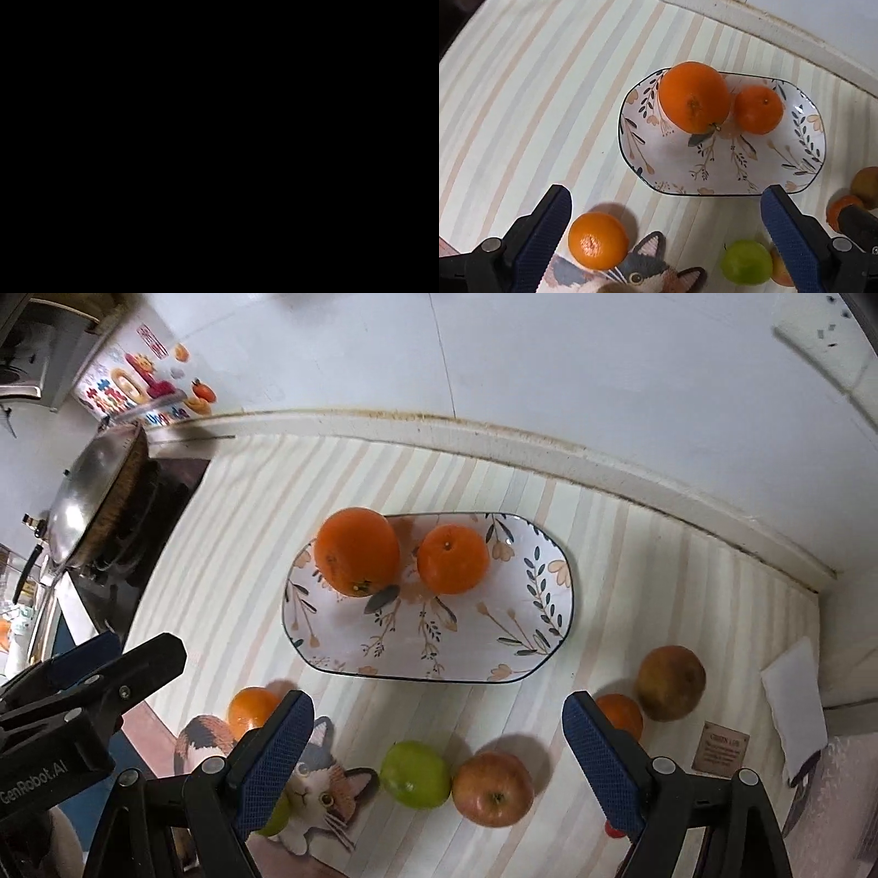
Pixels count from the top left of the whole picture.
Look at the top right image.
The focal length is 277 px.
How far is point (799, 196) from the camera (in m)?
0.329
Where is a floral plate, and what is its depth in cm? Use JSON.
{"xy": [753, 171], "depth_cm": 32.7}
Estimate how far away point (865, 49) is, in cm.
34.9
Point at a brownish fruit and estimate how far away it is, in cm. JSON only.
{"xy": [872, 188], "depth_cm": 29.3}
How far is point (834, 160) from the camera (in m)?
0.354
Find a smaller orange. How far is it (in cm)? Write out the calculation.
Position in the image: (758, 108)
Endpoints: (752, 134), (764, 85)
Size in the image = √((764 − 752)² + (134 − 85)²) = 50 px
Physical size ≈ 6.0 cm
Depth = focal length × physical size / size in the image = 277 × 6.0 / 50 = 33.2 cm
